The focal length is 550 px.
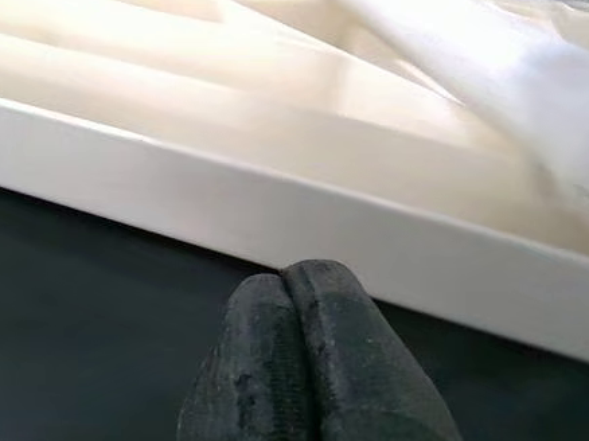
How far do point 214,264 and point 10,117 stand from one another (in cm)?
6.2

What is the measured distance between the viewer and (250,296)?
0.245ft

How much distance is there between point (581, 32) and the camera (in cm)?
23.7

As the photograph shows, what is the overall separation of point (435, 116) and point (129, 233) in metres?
0.09

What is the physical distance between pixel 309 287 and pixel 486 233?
0.183 ft

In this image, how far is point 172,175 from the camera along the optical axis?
0.13 metres

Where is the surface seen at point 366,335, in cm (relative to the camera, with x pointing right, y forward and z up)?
(0.8, 6.6, -1.4)

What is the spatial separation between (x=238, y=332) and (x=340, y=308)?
0.044 ft

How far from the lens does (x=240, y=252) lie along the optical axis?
5.35 inches

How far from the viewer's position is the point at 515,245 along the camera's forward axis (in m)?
0.12

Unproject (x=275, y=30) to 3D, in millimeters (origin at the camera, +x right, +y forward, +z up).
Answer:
(-7, 182, 63)

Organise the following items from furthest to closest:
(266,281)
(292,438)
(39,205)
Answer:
1. (39,205)
2. (266,281)
3. (292,438)

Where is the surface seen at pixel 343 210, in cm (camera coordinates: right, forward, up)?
(1.1, 12.3, 0.2)

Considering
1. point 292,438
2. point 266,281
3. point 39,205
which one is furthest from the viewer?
point 39,205

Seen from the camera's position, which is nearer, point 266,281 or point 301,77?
point 266,281

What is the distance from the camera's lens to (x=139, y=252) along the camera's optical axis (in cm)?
14.5

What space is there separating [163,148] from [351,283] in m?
0.07

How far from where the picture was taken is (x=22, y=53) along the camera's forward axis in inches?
6.05

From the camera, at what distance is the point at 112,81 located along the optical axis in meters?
0.15

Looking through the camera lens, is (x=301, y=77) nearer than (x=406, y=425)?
No

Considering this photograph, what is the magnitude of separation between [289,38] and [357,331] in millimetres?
128

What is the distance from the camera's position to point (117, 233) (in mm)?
147

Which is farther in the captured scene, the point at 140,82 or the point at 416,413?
the point at 140,82
